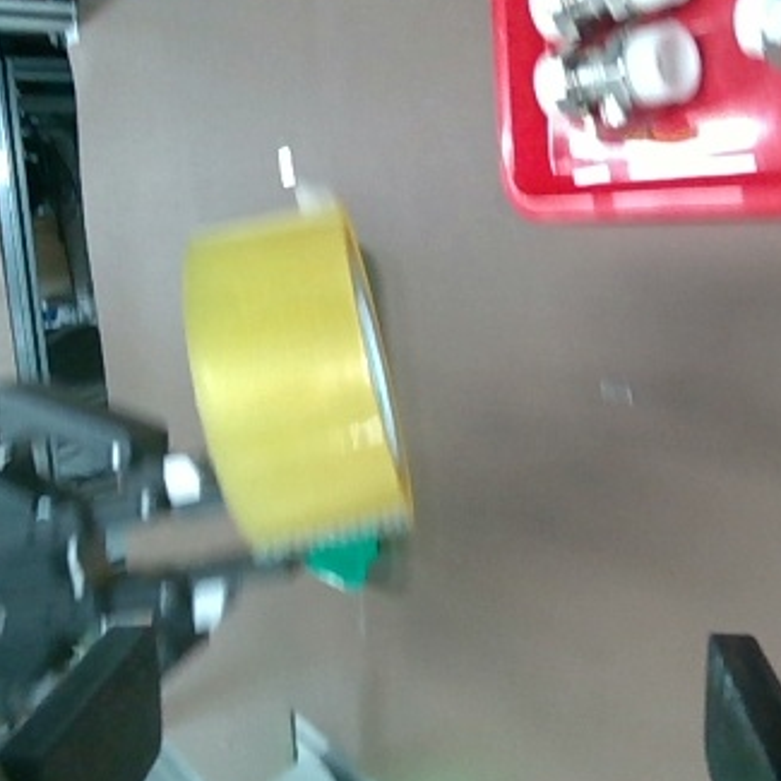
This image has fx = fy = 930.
To line the gripper up with the tape, it needs to move 4.5 cm left.
The along-axis distance from the fingertips to the tape works out to 8.7 cm.
